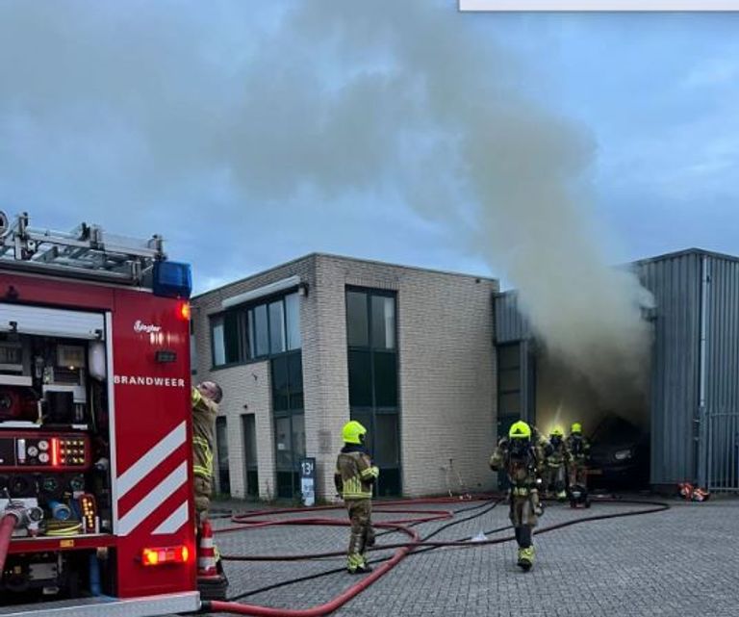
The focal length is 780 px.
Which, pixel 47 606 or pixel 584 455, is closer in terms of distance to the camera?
pixel 47 606

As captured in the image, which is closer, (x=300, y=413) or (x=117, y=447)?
(x=117, y=447)

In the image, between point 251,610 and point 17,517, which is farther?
point 251,610

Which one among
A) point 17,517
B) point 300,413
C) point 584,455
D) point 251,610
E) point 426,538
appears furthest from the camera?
point 300,413

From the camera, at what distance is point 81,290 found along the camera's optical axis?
423cm

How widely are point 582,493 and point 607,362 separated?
12.9ft

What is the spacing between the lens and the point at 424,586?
22.4 feet

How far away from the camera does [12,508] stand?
392 centimetres

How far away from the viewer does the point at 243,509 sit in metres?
16.2

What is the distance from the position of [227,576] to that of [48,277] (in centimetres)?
469

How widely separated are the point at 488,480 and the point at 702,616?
13.4 metres

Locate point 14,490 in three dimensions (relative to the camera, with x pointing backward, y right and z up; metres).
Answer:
(-4.00, -1.82, -0.93)

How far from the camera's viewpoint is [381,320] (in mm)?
17719

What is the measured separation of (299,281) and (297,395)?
8.34ft

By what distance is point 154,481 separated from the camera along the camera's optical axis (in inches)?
173

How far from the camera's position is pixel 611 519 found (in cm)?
1169

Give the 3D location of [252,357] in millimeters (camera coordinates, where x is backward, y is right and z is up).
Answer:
(-18953, -2843, -1193)

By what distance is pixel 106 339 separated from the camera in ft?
14.0

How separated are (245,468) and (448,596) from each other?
13018 millimetres

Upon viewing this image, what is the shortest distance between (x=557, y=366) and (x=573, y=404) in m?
1.32

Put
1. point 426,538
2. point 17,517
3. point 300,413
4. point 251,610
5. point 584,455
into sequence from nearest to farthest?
1. point 17,517
2. point 251,610
3. point 426,538
4. point 584,455
5. point 300,413

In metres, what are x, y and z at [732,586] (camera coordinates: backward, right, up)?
(-6.40, 2.98, -2.28)

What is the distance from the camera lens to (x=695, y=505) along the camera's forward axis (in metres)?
13.3
